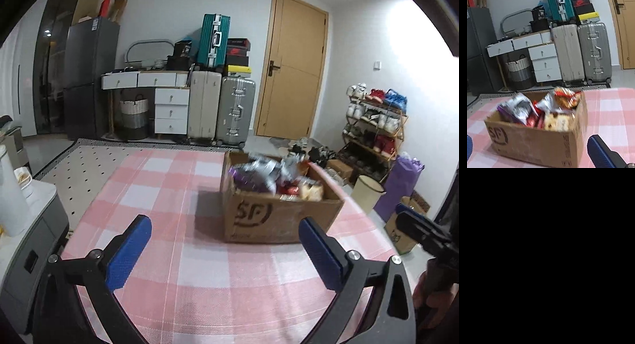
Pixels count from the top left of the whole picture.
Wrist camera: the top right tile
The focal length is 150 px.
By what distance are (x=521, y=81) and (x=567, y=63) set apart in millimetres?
703

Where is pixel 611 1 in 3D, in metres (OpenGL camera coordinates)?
(0.979, 1.283, -1.909)

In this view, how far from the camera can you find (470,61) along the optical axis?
2.154 m

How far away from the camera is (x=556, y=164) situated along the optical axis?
25.3 cm

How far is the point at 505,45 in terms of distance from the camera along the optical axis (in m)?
1.934

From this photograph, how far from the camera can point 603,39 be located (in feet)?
5.418

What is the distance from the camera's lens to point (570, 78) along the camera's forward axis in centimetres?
193.9

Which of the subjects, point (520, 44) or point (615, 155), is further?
point (520, 44)

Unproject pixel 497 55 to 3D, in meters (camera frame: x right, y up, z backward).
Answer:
(-0.795, 0.446, -2.124)

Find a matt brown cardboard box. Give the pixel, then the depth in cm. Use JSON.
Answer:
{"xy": [535, 144], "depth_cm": 24.7}

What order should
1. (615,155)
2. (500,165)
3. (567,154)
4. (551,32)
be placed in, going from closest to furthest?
1. (615,155)
2. (567,154)
3. (500,165)
4. (551,32)

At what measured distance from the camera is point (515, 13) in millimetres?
2189

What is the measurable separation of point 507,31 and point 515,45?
610mm

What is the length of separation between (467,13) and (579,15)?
165.9 centimetres

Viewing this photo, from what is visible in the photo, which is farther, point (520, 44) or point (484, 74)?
point (484, 74)

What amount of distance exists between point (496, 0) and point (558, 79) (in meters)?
1.798

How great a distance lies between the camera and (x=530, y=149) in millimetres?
258

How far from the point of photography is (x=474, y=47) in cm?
205.1
